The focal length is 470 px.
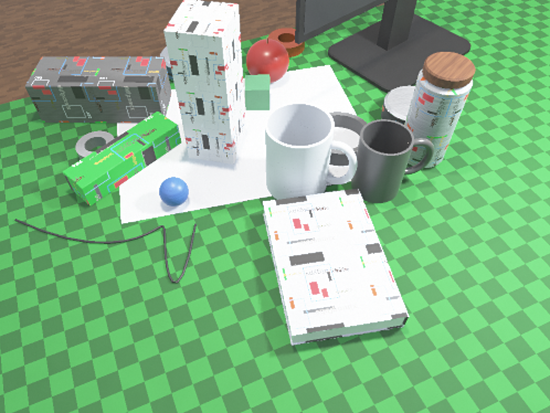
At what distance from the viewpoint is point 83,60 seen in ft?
2.39

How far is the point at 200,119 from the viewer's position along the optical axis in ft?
2.06

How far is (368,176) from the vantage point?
1.981 ft

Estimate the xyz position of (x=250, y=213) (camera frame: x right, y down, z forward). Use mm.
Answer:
(-33, 10, 625)

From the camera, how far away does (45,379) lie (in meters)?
0.48

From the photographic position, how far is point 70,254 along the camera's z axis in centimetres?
58.3

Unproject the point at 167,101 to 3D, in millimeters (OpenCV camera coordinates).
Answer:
(-175, -171, 757)

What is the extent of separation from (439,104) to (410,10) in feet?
1.03

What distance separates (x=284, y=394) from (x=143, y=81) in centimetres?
48.3

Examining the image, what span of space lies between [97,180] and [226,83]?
0.22 m

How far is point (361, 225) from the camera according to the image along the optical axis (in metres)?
0.58

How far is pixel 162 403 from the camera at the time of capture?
469 millimetres

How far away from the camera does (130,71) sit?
2.326 feet

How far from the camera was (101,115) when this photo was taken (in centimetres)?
72.8

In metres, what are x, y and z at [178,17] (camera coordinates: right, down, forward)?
(-0.114, -0.223, 0.551)
